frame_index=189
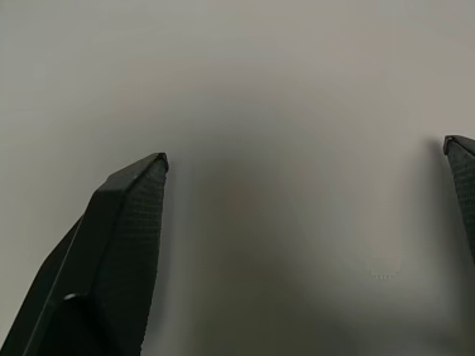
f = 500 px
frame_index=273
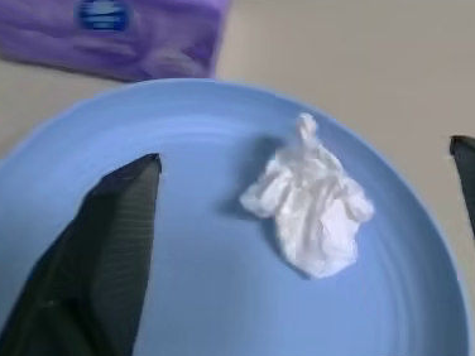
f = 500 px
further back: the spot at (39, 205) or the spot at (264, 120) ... spot at (264, 120)
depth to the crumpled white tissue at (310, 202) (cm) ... 23.2
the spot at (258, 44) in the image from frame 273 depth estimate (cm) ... 30.8
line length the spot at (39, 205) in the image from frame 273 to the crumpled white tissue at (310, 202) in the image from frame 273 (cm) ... 11.6
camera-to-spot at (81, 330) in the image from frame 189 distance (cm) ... 8.6
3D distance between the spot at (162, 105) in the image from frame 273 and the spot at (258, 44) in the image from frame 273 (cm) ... 9.3
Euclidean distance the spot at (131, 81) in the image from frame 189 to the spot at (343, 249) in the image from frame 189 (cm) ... 9.8
